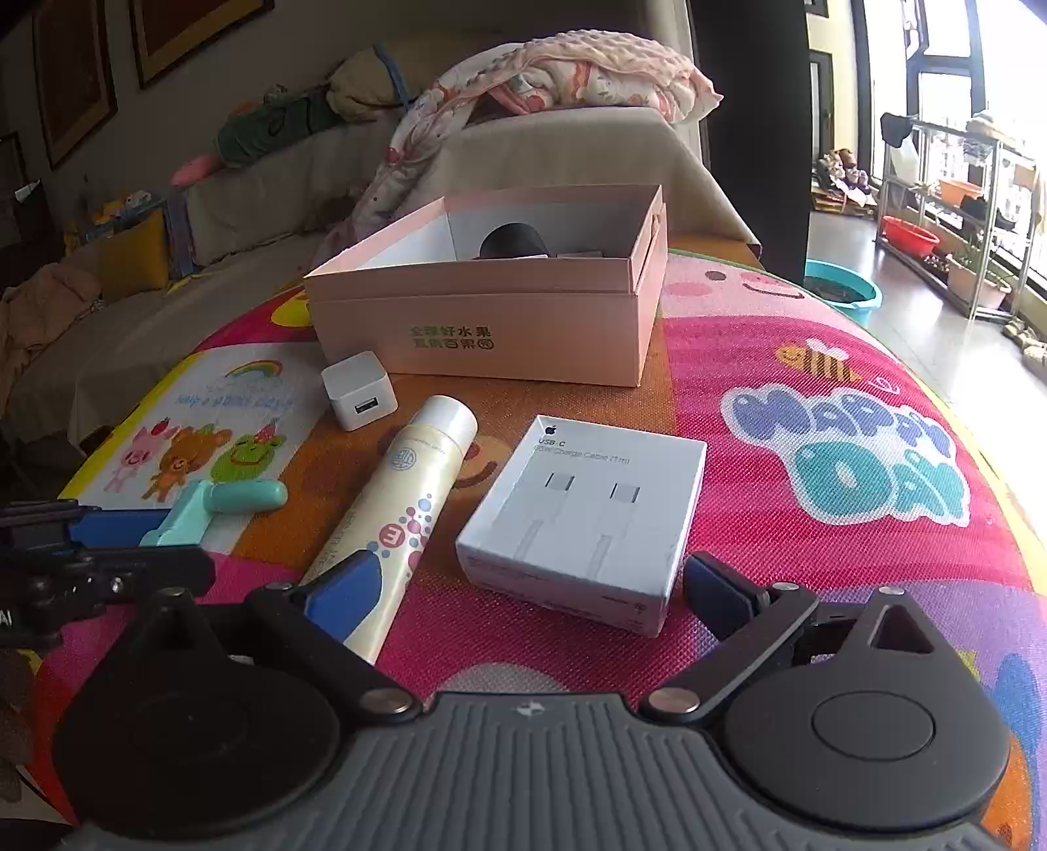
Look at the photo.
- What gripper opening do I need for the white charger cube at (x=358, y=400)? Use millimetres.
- About 33 mm
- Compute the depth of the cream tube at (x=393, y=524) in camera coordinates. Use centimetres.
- About 16.7 cm
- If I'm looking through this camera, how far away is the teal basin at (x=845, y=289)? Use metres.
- About 1.275 m
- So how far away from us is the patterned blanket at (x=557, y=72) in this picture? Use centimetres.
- About 42.7 cm
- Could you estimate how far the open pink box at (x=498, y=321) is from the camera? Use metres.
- About 0.240 m
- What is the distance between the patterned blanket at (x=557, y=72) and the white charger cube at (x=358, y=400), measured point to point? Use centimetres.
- About 44.6 cm
